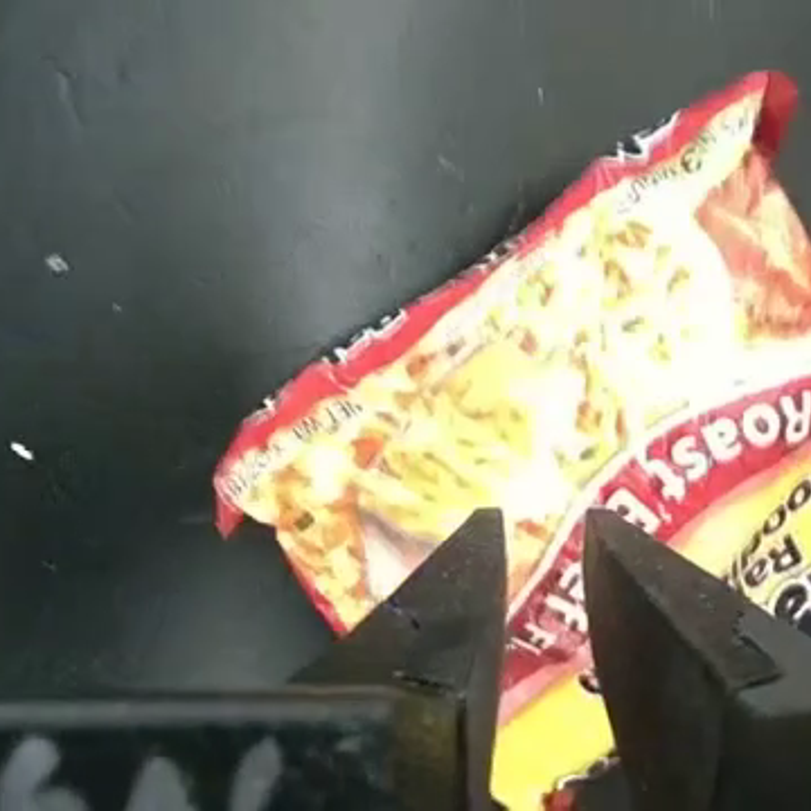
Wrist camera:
Relative to the gripper, the packet @ [631, 372] is on the right.
In the pointing direction, the distance still to close between the jaws and the packet @ [631, 372] is 0.024 m.
In the eye-in-hand camera, the up/down gap between the gripper's aim and the packet @ [631, 372] is 0.019 m up.
